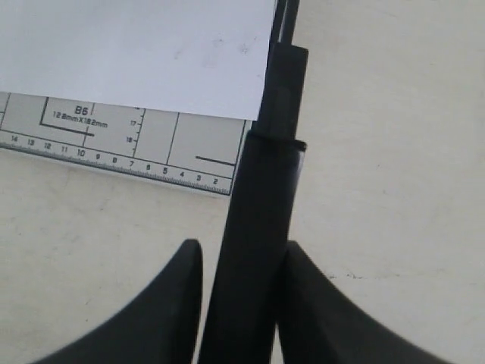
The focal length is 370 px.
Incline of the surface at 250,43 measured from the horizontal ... 2 deg
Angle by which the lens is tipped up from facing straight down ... 3 deg
